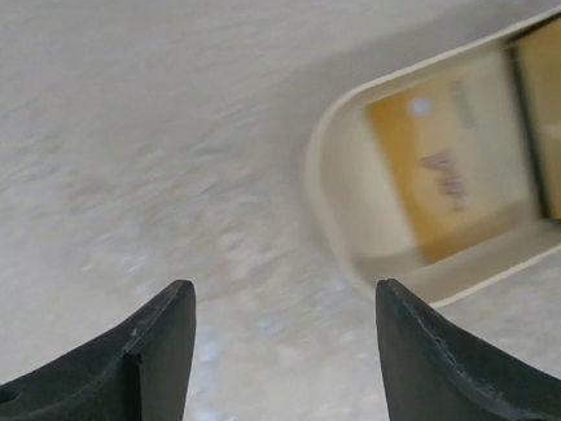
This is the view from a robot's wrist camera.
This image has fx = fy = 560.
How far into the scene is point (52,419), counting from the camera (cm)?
6.1
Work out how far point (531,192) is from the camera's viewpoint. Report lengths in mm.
283
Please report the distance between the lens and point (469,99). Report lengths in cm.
28.4
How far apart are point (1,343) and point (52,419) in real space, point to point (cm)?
23.2
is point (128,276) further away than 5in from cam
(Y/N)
Y.
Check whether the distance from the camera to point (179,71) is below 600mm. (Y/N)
Y.
